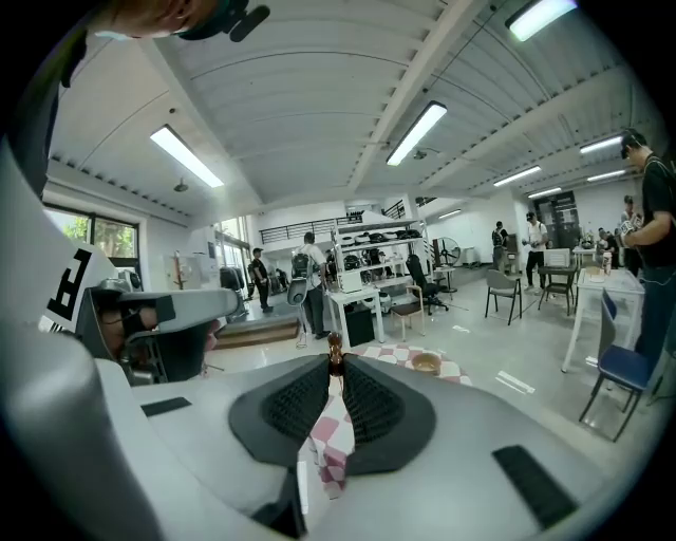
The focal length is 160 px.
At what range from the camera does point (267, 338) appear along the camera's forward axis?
8.544 ft

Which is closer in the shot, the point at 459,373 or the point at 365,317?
the point at 459,373

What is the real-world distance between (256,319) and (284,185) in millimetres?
2892

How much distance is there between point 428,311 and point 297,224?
463.4 cm

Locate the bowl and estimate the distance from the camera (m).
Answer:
[425,362], 0.523 m

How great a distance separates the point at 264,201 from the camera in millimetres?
2958

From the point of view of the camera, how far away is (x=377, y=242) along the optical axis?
9.802 feet

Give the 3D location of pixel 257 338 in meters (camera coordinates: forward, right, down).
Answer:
(2.586, -1.499, 1.252)

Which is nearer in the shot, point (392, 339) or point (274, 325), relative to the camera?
point (392, 339)

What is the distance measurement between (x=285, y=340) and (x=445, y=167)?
4781 millimetres

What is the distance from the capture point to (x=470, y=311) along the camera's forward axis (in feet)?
7.440

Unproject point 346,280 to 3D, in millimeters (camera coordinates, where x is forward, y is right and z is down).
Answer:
(2110, 108, 136)

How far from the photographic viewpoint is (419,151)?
1780mm

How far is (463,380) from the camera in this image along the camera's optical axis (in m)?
0.398

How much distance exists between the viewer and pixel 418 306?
2.007 m

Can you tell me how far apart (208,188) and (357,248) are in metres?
2.881

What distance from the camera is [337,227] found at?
2.747m

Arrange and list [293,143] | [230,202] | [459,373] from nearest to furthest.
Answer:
[459,373] → [293,143] → [230,202]
